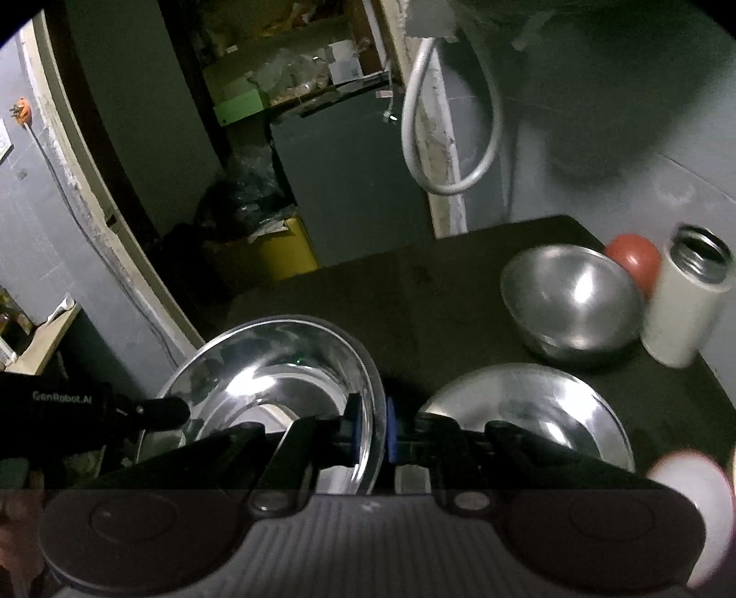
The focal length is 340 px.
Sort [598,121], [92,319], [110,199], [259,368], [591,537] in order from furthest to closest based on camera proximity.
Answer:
[92,319] → [110,199] → [598,121] → [259,368] → [591,537]

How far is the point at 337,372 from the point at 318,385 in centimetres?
1.8

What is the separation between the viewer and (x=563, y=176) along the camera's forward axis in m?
0.399

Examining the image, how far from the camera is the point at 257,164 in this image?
1527mm

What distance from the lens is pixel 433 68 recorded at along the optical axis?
478 mm

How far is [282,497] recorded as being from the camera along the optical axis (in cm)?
5.5

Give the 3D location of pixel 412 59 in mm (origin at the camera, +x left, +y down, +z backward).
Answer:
(-67, -456, -472)

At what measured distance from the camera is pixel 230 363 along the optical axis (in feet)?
0.684

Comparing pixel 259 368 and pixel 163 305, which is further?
pixel 163 305

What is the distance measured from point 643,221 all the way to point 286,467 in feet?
1.257

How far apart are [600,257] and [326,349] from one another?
24.2 centimetres

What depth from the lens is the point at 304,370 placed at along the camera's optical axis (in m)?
0.207

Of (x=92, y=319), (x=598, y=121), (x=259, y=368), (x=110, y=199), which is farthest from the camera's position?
(x=92, y=319)

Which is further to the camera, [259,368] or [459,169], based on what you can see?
[459,169]

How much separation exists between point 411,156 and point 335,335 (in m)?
0.386

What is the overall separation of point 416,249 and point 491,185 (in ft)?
1.121

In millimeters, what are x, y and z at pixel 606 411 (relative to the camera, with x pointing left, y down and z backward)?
(-152, 61, -179)

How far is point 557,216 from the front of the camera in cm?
39.9

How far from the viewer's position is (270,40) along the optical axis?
4.131 ft

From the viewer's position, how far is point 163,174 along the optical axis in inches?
52.19

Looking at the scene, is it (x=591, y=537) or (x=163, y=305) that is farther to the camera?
(x=163, y=305)

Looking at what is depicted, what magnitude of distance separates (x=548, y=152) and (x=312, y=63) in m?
1.565

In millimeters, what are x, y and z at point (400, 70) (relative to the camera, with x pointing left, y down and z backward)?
(-50, -470, -522)
